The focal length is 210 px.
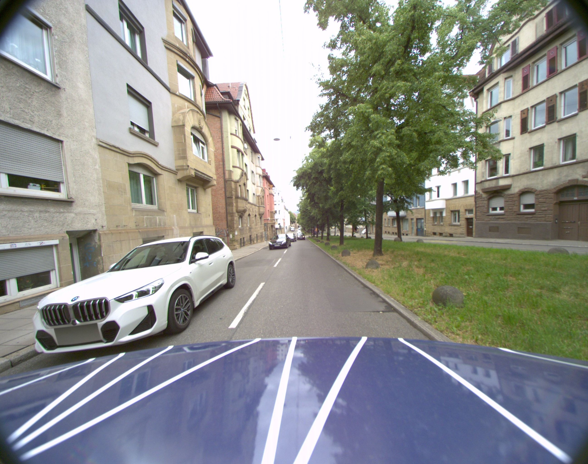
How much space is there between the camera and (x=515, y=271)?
19.0ft

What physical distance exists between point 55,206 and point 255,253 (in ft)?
44.8

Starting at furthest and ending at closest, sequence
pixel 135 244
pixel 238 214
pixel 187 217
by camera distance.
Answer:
1. pixel 238 214
2. pixel 187 217
3. pixel 135 244

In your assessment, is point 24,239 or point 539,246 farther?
point 539,246

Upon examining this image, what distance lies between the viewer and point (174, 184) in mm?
11118

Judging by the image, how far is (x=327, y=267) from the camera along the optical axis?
9.38m

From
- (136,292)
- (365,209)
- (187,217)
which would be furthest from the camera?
(365,209)

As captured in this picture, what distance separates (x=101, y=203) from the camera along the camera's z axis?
695 cm

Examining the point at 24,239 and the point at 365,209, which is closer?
the point at 24,239

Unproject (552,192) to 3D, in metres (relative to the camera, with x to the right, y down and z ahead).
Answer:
(18.57, -3.03, 14.92)

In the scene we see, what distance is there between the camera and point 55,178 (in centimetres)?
573

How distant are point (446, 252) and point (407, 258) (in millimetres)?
2676

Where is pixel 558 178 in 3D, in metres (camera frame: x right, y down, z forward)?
(18.55, -3.95, 14.53)

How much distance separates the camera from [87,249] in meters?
6.70

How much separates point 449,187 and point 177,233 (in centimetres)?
2932

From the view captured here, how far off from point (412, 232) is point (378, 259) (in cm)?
2959

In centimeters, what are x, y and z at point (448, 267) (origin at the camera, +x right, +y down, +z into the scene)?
(473, 102, 637)

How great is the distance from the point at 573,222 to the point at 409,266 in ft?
54.8

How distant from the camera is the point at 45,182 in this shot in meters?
5.51

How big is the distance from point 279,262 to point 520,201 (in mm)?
20981

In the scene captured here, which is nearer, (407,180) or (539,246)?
(407,180)

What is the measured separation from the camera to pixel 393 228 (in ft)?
133

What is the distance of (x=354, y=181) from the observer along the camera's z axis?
10351 millimetres
